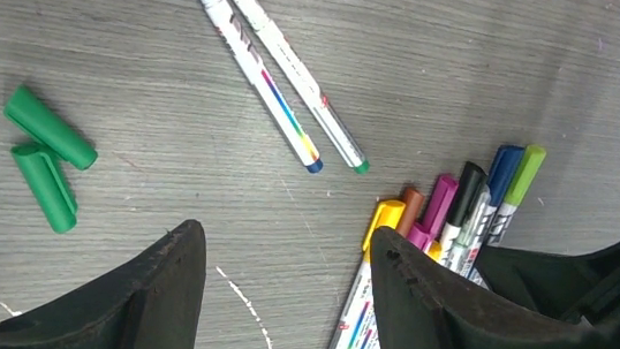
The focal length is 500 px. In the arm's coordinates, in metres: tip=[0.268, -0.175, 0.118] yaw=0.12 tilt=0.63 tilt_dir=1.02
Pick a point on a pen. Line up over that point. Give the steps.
Pen: at (217, 8)
Going straight down, the gripper lands at: (198, 133)
Offset right in the picture ≈ 0.010 m
Offset up in the picture ≈ 0.056 m
Picture right, in the arm's axes = (cos(yaw), sin(yaw)) = (cos(0.12), sin(0.12)) = (0.993, 0.120)
Picture up, in the arm's axes = (-sin(yaw), cos(yaw)) = (-0.120, 0.993)
Move = offset right × picture right + offset up × picture up = 0.010 × (0.993, 0.120) + 0.056 × (-0.120, 0.993) = (0.003, 0.057) m
Goal = tip + move = (0.268, -0.175) + (0.003, 0.057) = (0.271, -0.118) m
Distance to move = √(0.003² + 0.057²) = 0.057 m
Lined up before the move (within 0.02 m)? 0.057 ≥ 0.02, so no
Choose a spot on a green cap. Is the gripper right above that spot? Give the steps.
Green cap: at (27, 112)
Going straight down, the gripper lands at: (198, 133)
Offset right in the picture ≈ -0.069 m
Offset up in the picture ≈ 0.020 m
Picture right, in the arm's axes = (cos(yaw), sin(yaw)) = (cos(0.12), sin(0.12)) = (0.993, 0.120)
Picture up, in the arm's axes = (-sin(yaw), cos(yaw)) = (-0.120, 0.993)
Move = offset right × picture right + offset up × picture up = -0.069 × (0.993, 0.120) + 0.020 × (-0.120, 0.993) = (-0.071, 0.012) m
Goal = tip + move = (0.268, -0.175) + (-0.071, 0.012) = (0.197, -0.163) m
Distance to move = √((-0.071)² + 0.012²) = 0.072 m
Lined up (within 0.02 m)? 0.072 ≥ 0.02, so no
